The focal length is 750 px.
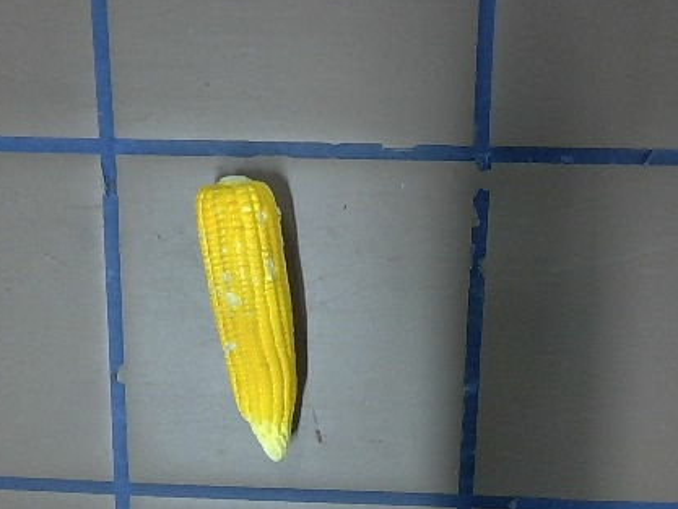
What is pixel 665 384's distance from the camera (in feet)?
1.616

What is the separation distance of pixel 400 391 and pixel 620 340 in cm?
14.8

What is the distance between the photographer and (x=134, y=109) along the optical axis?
481 millimetres

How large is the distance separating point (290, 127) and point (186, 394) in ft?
0.635

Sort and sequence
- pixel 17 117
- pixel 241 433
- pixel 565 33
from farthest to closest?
pixel 241 433 > pixel 17 117 > pixel 565 33

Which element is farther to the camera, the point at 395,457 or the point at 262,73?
the point at 395,457

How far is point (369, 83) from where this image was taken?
1.539 ft

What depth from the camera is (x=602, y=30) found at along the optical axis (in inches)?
17.91

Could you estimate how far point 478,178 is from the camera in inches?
18.72

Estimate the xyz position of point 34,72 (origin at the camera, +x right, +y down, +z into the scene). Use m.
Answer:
(-0.191, -0.114, 0.480)

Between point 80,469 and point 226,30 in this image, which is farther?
point 80,469

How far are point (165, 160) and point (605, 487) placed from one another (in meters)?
0.367

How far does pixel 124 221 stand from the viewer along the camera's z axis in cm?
49.5

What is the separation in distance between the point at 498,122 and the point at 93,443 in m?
0.348

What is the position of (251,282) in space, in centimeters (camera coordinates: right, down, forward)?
(-5.2, 1.6, 44.9)

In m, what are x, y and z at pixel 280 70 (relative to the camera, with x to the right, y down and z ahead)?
(-0.036, -0.114, 0.471)

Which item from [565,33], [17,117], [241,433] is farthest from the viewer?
[241,433]

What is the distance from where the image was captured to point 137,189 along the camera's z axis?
49.0 centimetres

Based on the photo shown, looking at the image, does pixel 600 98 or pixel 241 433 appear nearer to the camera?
pixel 600 98

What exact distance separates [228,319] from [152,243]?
0.274ft

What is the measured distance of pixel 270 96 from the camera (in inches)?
18.67

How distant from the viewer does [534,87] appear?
463 mm

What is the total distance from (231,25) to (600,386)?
1.090 feet
